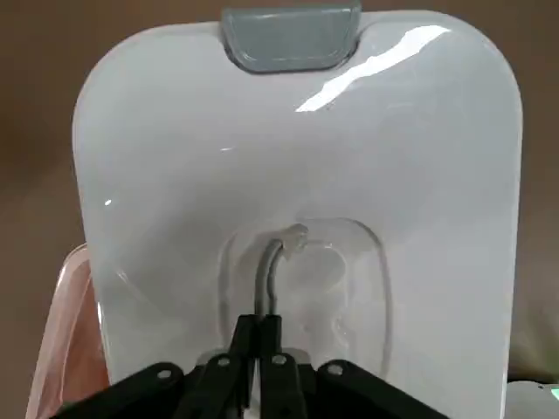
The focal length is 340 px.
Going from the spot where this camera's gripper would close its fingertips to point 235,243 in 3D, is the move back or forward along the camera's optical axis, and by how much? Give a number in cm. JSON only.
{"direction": "forward", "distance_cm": 2.2}

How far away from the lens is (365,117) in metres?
0.166

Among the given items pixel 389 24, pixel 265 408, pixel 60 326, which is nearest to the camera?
pixel 265 408

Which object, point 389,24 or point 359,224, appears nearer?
point 389,24

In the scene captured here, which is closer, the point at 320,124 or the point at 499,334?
the point at 320,124

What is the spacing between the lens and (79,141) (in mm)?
156

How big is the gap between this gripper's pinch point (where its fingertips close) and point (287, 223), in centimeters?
5.4

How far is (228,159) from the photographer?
0.165 m

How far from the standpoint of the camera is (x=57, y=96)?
407 mm

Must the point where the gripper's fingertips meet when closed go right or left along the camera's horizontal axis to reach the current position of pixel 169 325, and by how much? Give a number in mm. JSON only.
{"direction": "left", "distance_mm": 51}

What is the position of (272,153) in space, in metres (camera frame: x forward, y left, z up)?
(0.166, 0.004, 0.028)

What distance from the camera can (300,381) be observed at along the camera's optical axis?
10.1 cm

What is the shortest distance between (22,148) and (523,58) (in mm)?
626

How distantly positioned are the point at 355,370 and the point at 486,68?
15.1 centimetres

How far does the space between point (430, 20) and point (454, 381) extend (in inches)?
7.60

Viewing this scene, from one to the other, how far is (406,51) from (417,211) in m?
0.080

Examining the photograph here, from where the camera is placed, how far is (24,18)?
0.380 m

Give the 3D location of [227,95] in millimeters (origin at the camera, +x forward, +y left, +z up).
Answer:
(158, 25, 54)

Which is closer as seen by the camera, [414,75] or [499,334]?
[414,75]

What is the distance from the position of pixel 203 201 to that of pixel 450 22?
14.5 cm

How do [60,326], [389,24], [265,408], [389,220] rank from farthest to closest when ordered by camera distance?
[60,326] → [389,220] → [389,24] → [265,408]

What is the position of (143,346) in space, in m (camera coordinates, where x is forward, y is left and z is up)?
(0.181, 0.074, -0.073)

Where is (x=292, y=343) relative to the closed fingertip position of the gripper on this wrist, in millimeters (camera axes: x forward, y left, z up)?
(35, -15, -20)

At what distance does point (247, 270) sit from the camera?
0.182m

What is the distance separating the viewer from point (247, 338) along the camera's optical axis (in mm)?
129

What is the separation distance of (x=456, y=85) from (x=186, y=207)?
146mm

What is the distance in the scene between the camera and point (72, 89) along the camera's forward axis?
40.5 cm
